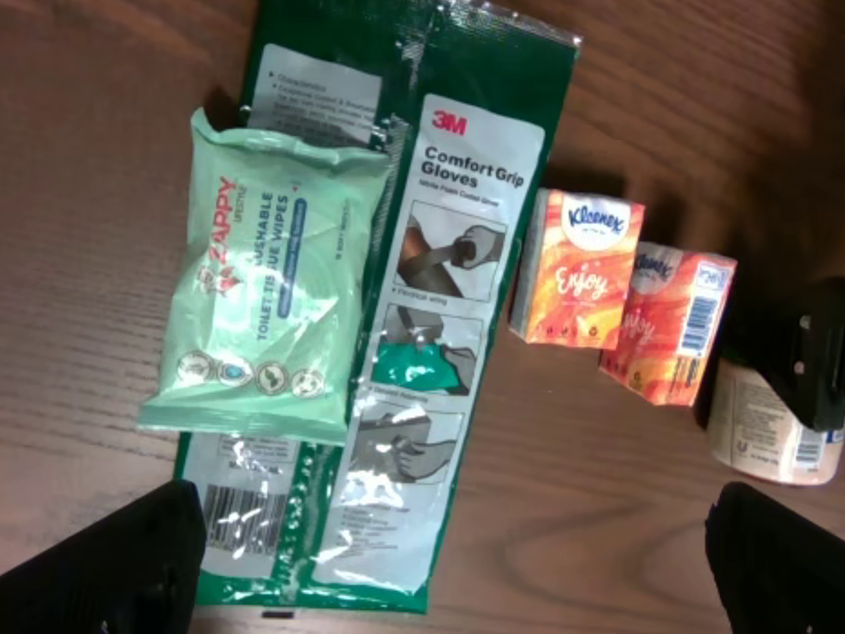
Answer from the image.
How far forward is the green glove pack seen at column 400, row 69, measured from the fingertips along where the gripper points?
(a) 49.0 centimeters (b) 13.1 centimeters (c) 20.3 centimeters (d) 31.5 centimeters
(c) 20.3 centimeters
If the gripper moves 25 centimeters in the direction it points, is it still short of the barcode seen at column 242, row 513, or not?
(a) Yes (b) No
(b) No
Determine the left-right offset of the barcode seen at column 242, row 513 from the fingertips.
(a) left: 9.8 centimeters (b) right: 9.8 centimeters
(a) left: 9.8 centimeters
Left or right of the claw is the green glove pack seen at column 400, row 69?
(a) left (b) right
(a) left
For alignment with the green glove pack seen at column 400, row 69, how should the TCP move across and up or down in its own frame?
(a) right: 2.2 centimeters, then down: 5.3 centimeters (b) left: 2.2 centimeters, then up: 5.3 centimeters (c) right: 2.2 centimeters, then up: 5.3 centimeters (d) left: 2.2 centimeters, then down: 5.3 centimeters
(b) left: 2.2 centimeters, then up: 5.3 centimeters
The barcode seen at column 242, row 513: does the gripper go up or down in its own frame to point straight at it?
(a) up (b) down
(b) down
